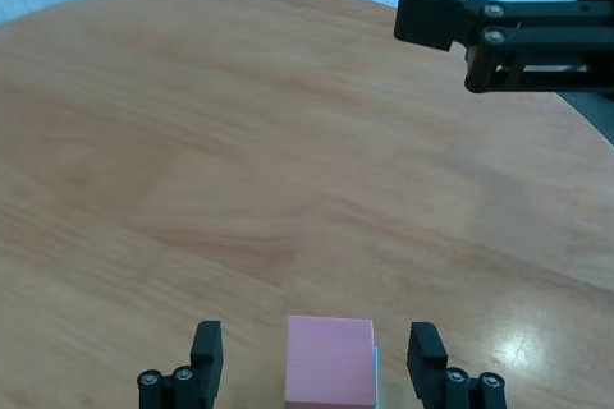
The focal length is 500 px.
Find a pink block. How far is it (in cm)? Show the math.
Position in the image: (331, 364)
Edge pixels: (287, 369), (374, 372)
Span in pixels = sqrt((374 - 287)^2 + (372 - 369)^2) = 87 px
Actual span ≈ 2.8 cm
Distance = focal length * actual span / span in pixels = 500 * 2.8 / 87 = 16.1 cm
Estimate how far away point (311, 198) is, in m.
0.32
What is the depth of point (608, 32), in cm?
12.7
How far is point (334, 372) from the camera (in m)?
0.16
